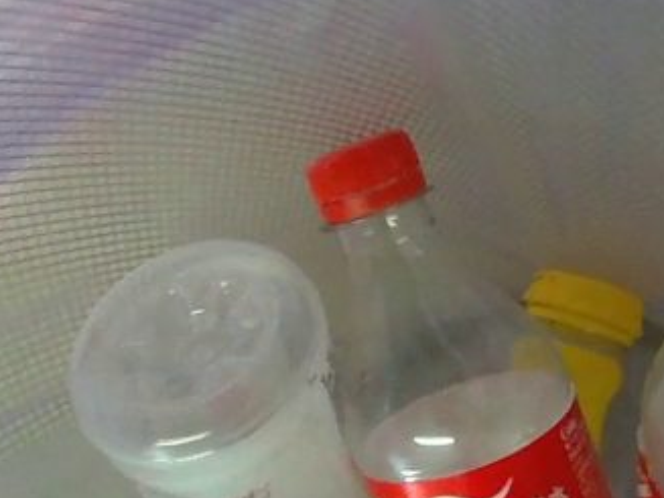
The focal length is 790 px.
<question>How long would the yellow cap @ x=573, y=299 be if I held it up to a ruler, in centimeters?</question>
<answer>~4.0 cm</answer>
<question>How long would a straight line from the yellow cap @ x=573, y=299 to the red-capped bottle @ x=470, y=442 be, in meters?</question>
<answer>~0.107 m</answer>
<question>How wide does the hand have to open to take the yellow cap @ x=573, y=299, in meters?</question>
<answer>~0.018 m</answer>
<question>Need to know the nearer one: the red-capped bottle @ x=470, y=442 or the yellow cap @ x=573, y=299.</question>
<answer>The red-capped bottle</answer>
